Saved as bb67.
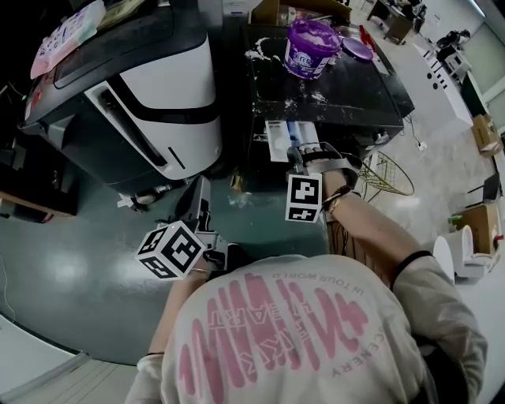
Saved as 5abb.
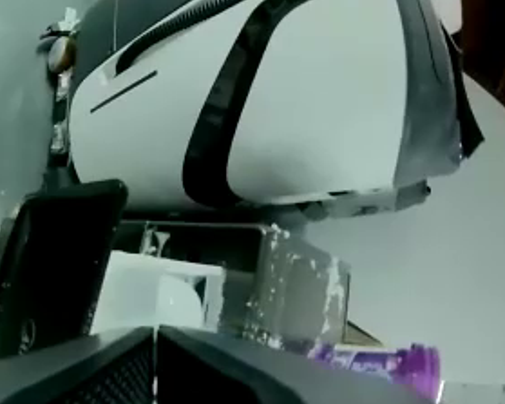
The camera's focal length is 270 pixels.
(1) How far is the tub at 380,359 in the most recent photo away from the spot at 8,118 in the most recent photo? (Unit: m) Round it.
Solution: Roughly 1.05 m.
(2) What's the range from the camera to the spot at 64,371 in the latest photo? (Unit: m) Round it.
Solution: Roughly 0.06 m.
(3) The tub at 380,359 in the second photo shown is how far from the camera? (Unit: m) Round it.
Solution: Roughly 0.33 m.
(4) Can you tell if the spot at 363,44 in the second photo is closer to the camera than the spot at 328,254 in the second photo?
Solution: Yes.
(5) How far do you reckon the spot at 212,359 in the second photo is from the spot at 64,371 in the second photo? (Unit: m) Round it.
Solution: Roughly 0.05 m.
